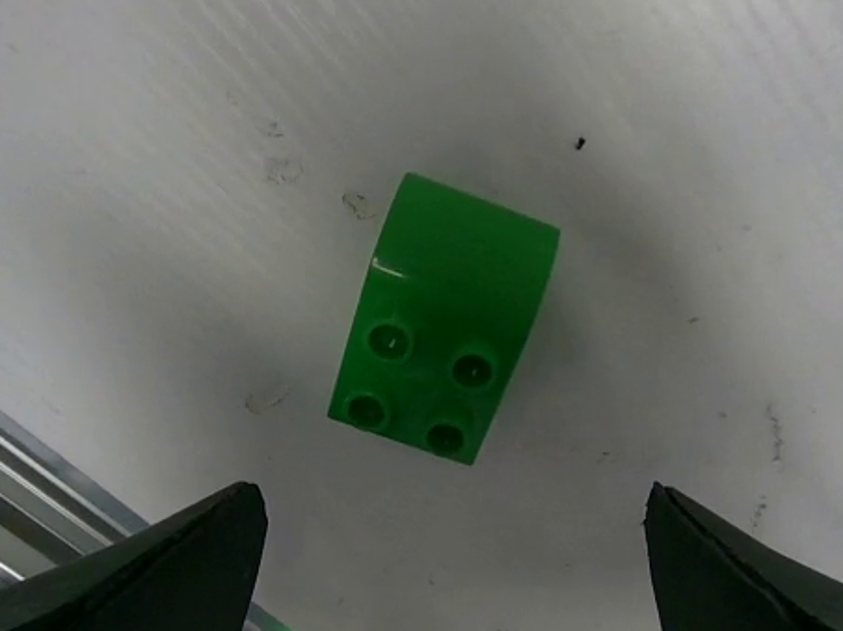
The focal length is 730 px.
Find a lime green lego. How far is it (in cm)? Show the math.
Position in the image: (460, 267)
Edges: (395, 440), (485, 201)
Size in pixels = √((485 - 395)² + (440 - 201)²) = 255 px
Physical size ≈ 4.9 cm
Depth = focal length × physical size / size in pixels = 730 × 4.9 / 255 = 14.0 cm
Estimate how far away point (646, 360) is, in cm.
15.4
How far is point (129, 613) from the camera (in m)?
0.093
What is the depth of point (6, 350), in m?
0.168
